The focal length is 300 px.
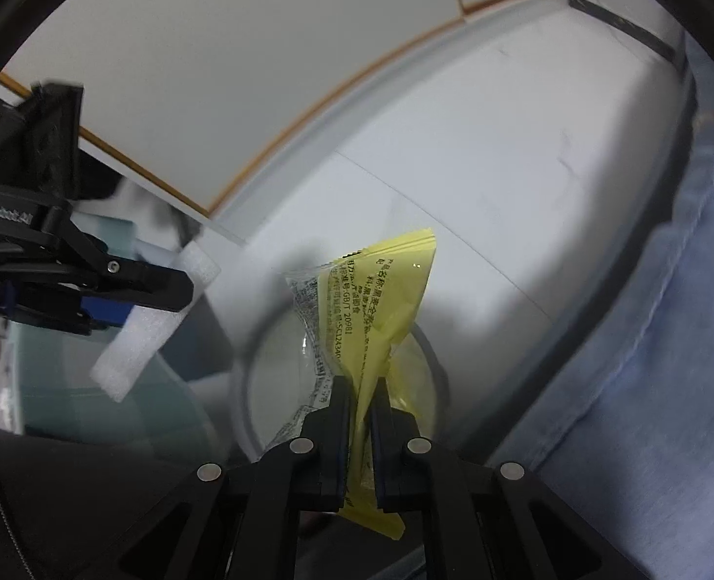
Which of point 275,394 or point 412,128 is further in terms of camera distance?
point 412,128

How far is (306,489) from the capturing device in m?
0.065

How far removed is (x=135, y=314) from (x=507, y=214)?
0.562 metres

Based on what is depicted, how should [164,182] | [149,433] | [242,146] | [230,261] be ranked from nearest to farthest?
[149,433]
[164,182]
[242,146]
[230,261]

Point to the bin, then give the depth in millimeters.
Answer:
(244, 408), 283 millimeters

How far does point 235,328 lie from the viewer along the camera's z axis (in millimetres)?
624

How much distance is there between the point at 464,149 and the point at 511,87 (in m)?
0.271

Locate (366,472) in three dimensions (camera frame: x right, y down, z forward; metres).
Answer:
(0.003, 0.069, 0.100)

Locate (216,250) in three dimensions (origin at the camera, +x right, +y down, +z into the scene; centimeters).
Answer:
(-35.6, -10.3, 70.7)

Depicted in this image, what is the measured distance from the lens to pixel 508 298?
46.4 cm

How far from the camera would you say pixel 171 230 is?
822 mm

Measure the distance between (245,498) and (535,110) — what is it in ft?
2.633

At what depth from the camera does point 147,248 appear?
493mm

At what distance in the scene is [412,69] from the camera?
0.575 metres

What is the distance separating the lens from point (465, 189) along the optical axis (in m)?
0.535

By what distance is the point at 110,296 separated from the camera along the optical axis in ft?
0.266

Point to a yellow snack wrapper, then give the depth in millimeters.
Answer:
[376,311], 120 millimeters

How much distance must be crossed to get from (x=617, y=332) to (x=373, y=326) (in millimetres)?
104

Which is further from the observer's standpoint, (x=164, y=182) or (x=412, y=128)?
(x=412, y=128)
